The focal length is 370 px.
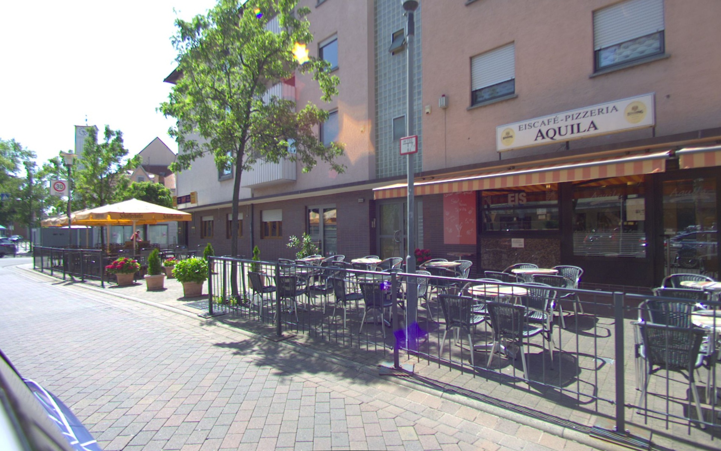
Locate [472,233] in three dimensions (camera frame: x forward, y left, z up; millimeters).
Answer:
(9995, -3146, -234)

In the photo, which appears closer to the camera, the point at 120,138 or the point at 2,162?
the point at 120,138

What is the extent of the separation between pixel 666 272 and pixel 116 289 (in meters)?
12.7

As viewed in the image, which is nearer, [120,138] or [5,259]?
[120,138]

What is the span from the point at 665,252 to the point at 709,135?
2259 millimetres

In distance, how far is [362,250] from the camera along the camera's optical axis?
13.0 m

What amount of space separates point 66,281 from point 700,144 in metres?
16.4

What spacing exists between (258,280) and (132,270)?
4.24 metres

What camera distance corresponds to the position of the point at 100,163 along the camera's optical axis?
2236 cm

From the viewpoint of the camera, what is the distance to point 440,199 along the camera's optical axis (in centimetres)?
1073

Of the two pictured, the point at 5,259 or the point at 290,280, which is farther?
the point at 5,259

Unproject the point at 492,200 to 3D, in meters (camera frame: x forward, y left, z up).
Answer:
(9.74, -3.59, 0.61)

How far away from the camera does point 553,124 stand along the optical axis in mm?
7940

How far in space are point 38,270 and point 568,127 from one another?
2024cm

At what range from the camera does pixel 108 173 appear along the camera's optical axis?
70.3ft

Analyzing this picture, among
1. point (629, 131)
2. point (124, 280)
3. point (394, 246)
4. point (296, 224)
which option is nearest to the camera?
point (629, 131)

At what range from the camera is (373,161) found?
42.6 ft

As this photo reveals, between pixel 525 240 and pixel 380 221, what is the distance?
5109 millimetres

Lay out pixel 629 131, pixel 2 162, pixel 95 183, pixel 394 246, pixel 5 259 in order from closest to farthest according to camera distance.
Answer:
pixel 629 131
pixel 394 246
pixel 95 183
pixel 5 259
pixel 2 162

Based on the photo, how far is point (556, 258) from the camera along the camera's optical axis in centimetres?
856

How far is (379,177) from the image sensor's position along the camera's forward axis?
11364mm

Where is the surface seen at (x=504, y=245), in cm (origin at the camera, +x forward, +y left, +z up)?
(936, -373, -52)

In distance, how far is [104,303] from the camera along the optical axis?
807cm
